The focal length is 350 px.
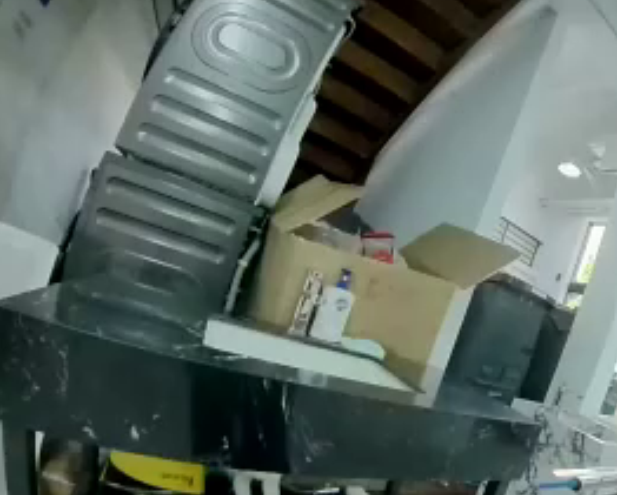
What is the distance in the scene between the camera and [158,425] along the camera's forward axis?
0.483 metres

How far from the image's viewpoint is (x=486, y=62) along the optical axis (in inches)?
78.80

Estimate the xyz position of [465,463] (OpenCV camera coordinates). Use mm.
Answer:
(287, 433, 578)

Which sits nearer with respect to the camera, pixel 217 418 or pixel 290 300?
pixel 217 418

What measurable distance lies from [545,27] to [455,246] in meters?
1.372

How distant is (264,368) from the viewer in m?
0.558

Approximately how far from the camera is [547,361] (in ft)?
5.693

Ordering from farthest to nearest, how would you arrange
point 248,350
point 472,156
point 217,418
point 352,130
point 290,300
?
point 352,130
point 472,156
point 290,300
point 248,350
point 217,418

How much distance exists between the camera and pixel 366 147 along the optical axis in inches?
108.41

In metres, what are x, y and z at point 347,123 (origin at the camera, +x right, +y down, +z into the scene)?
(0.245, -0.907, 2.698)

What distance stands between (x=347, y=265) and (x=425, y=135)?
172.2cm

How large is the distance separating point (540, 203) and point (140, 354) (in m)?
4.070

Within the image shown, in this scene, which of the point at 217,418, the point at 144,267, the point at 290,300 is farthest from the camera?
the point at 144,267

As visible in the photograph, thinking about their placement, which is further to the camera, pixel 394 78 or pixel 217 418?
pixel 394 78

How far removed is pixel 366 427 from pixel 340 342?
457 mm

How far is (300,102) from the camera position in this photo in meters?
1.292

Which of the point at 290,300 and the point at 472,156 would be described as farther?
the point at 472,156

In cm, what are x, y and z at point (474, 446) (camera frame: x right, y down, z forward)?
(31.0, 40.0, 58.4)

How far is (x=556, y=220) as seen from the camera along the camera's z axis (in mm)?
3354

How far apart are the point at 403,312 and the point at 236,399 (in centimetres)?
70.0

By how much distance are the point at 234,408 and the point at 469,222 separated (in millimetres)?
1311

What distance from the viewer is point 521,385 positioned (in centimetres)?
163.0

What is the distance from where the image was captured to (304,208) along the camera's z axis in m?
1.189
